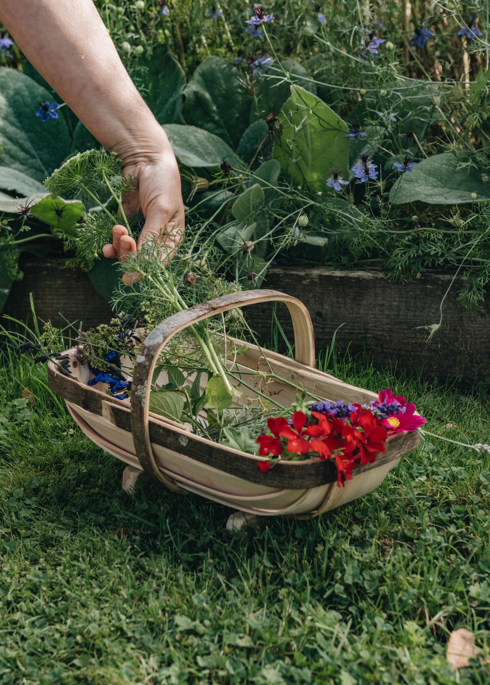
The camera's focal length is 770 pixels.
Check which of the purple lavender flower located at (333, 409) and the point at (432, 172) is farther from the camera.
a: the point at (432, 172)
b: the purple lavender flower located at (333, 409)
a
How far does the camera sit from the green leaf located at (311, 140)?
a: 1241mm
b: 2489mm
a
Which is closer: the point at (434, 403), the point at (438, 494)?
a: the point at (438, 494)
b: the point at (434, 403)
a
